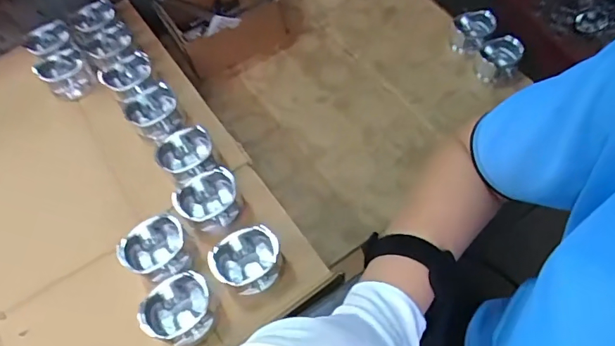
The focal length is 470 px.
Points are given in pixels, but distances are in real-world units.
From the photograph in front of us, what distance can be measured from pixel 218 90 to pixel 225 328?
0.452 m

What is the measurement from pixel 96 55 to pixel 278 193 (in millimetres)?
356

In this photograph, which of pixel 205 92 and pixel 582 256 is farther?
pixel 205 92

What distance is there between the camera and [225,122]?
0.796 m

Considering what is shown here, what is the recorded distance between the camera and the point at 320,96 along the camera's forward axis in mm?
819

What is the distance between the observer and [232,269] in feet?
1.798

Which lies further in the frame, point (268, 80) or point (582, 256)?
point (268, 80)

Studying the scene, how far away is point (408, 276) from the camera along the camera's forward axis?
1.156 ft

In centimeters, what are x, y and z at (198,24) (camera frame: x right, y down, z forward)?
(-20.8, -28.3, 88.9)

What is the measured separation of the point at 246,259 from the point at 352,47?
1.609 feet

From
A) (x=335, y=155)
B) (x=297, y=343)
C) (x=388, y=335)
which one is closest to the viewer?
(x=297, y=343)

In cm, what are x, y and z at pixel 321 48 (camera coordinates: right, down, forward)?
(2.7, -23.5, 87.7)

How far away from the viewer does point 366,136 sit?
770 mm

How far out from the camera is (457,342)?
1.703 ft

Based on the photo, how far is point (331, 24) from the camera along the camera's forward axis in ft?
2.966

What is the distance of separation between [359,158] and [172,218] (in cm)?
32.3

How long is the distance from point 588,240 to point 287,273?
351 millimetres

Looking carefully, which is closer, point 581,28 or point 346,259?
point 346,259

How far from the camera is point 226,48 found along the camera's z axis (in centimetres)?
84.3

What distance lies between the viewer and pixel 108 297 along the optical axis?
0.560 meters

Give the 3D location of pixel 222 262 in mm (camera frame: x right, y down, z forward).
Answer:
(-99, 105, 546)

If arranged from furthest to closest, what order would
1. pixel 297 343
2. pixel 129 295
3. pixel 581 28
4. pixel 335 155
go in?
pixel 581 28 → pixel 335 155 → pixel 129 295 → pixel 297 343

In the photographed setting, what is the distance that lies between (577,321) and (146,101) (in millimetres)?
590
